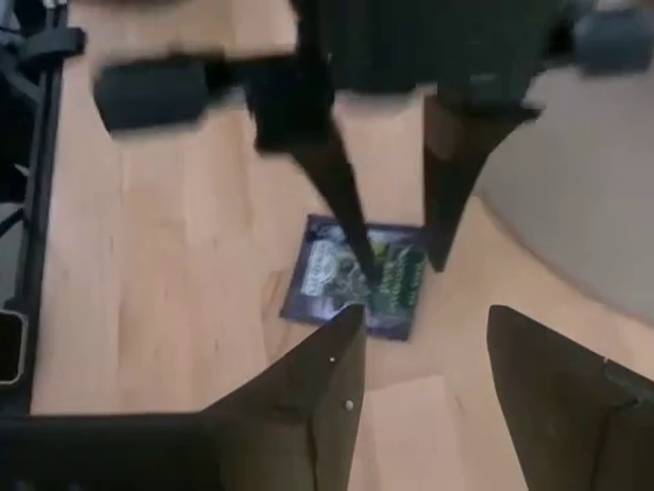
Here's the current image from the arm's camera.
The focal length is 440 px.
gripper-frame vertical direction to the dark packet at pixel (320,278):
down
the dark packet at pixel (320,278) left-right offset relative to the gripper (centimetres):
5.2 to the left
